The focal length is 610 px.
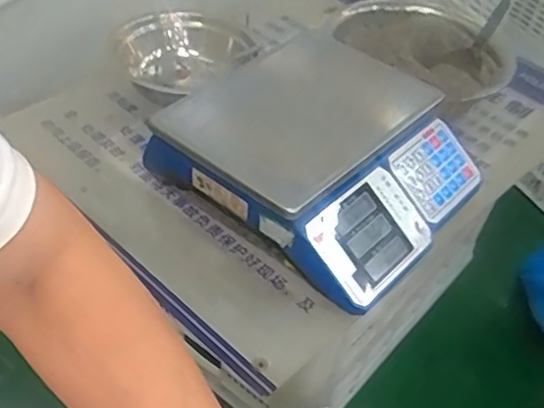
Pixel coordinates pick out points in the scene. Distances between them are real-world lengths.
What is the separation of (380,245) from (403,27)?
43.6 cm

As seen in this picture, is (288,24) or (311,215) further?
(288,24)

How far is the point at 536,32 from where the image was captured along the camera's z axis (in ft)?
6.077

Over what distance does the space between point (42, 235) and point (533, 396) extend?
40.29 inches

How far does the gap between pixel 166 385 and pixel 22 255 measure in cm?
10.1

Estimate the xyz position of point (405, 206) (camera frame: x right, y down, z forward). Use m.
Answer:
(0.151, 0.006, 0.713)

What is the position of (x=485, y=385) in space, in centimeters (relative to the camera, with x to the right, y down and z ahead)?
(40.1, 34.6, 113.7)

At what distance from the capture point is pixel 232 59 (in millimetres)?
951

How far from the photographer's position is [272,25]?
1.117 meters

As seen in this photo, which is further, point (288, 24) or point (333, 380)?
point (288, 24)

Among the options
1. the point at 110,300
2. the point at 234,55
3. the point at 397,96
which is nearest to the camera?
the point at 110,300

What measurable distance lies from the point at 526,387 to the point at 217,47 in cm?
80.2

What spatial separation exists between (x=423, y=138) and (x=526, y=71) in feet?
1.314

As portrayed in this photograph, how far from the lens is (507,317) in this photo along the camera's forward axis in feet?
3.922

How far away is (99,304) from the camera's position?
1.030ft

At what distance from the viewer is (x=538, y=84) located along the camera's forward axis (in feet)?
3.451

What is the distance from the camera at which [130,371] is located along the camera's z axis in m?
0.308

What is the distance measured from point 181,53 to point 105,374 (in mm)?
717

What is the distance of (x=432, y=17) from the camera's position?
982 millimetres

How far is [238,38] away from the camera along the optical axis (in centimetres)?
95.2

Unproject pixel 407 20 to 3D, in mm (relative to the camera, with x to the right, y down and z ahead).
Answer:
(202, -274, 985)

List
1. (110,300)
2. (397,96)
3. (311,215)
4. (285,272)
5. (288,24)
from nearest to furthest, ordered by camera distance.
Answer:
(110,300) < (311,215) < (285,272) < (397,96) < (288,24)

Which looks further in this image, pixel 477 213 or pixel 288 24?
pixel 288 24
